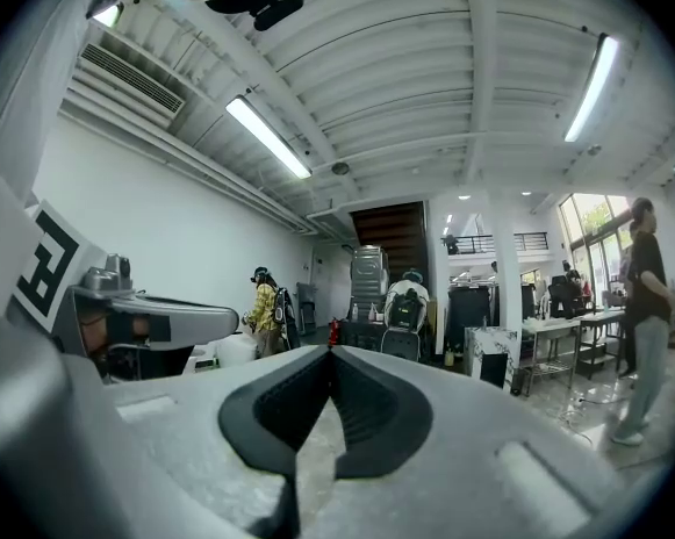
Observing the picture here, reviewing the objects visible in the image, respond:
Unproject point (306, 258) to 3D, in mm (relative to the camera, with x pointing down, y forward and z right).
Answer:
(-259, 4068, -742)

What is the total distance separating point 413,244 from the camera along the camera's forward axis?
3312mm

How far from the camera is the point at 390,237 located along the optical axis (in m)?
3.386

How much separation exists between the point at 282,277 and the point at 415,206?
9.020 feet

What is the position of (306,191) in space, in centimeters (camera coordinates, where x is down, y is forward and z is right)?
(-133.1, 276.6, -53.1)

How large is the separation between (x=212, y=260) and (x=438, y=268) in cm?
314.4

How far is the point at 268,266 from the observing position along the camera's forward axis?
3001mm

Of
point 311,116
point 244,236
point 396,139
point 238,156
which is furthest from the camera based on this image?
point 244,236

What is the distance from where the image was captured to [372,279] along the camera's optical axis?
2628 millimetres

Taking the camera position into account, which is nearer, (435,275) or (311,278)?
(435,275)

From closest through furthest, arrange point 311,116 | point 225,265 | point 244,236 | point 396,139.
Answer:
point 311,116
point 396,139
point 225,265
point 244,236

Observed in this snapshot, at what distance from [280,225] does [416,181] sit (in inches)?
100.79

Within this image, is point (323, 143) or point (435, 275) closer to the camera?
point (323, 143)

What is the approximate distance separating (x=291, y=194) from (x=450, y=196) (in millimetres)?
2591

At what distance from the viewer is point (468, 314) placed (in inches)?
78.22

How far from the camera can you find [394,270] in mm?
3771

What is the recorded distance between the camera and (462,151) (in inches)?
63.44

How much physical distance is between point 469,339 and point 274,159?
3182mm

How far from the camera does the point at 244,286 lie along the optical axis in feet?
8.272

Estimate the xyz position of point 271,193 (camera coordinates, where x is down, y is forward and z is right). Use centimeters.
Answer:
(-131.2, 274.2, -114.6)

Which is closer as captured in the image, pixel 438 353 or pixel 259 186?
pixel 438 353

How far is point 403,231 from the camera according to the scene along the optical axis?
124.65 inches

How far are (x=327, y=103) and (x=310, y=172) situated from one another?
2.506 ft
